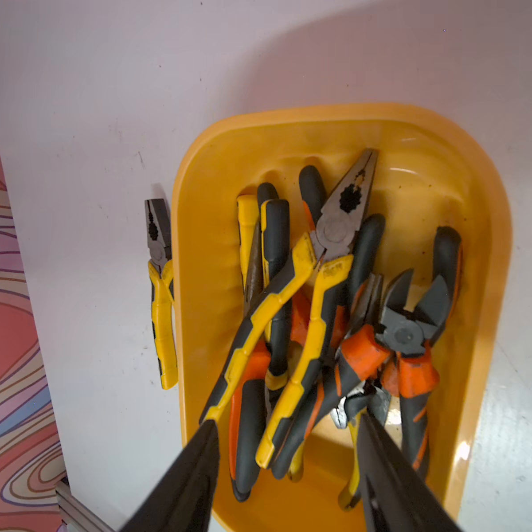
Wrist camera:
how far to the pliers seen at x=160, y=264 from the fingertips 229 mm
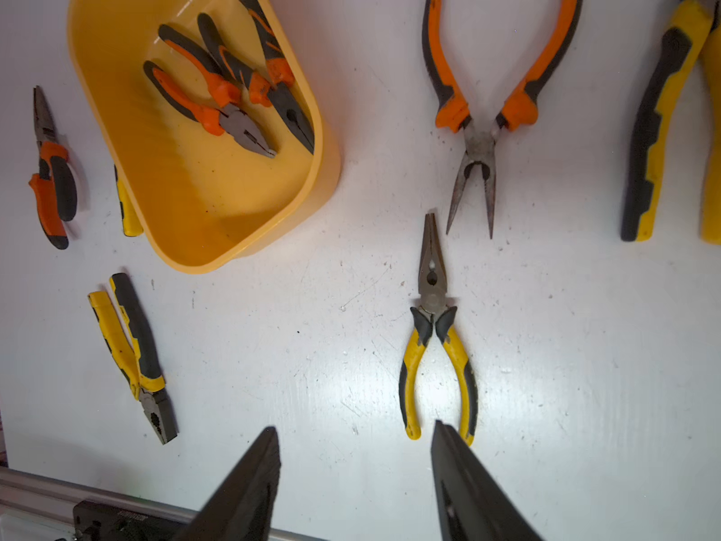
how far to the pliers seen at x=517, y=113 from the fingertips 201 mm
